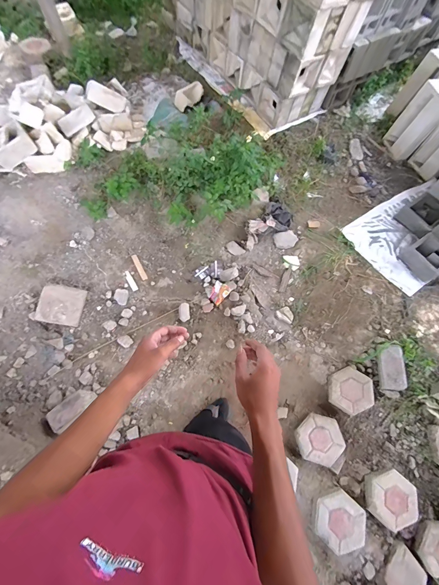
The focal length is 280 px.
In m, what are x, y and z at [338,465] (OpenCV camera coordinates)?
(0.539, 0.782, 1.256)

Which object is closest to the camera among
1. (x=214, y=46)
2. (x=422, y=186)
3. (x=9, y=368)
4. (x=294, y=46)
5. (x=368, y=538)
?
(x=368, y=538)

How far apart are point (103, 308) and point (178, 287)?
1.398ft

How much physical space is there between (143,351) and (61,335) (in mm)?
1164

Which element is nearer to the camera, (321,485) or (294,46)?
(321,485)

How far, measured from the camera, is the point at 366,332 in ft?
4.710

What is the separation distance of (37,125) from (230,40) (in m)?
1.345

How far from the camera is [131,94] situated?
6.308 ft

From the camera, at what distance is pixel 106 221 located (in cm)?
158.9

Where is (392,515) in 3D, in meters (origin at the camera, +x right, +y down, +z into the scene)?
(0.713, 0.917, 1.143)

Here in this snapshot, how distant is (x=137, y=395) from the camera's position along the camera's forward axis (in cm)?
139.4

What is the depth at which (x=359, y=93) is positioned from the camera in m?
1.978

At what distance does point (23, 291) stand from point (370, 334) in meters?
1.794

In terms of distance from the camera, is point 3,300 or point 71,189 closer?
point 3,300

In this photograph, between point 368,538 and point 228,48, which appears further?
point 228,48

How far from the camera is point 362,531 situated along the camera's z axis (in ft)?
3.712

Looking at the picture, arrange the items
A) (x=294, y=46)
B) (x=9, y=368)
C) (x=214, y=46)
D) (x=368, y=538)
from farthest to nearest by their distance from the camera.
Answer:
(x=214, y=46)
(x=294, y=46)
(x=9, y=368)
(x=368, y=538)

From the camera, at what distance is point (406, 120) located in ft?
5.908

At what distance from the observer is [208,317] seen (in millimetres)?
1558

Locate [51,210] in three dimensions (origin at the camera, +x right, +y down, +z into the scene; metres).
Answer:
(-0.907, -0.441, 1.500)

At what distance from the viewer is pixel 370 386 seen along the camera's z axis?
4.343 ft

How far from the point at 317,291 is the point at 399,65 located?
191.9 centimetres

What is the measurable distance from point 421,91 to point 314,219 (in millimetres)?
1025
